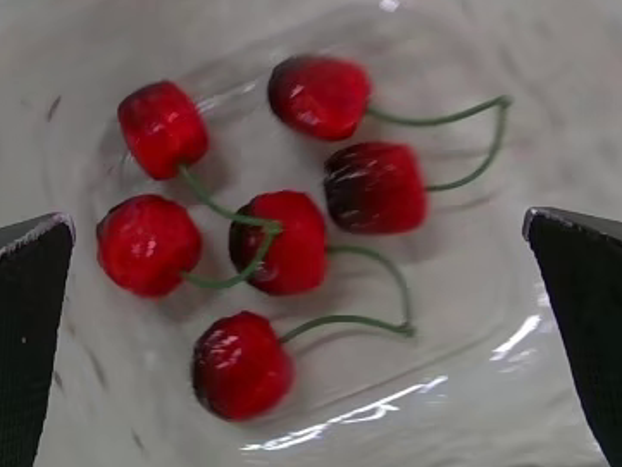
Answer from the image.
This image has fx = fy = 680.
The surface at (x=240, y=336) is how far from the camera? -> About 19.7 centimeters from the camera.
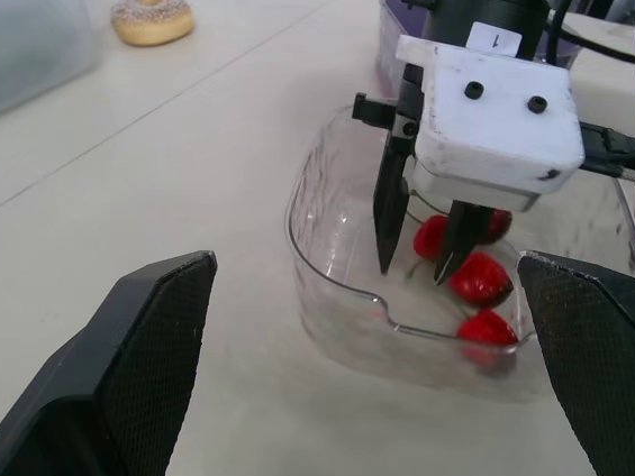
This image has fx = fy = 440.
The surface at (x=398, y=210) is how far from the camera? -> About 23.3 centimeters from the camera.
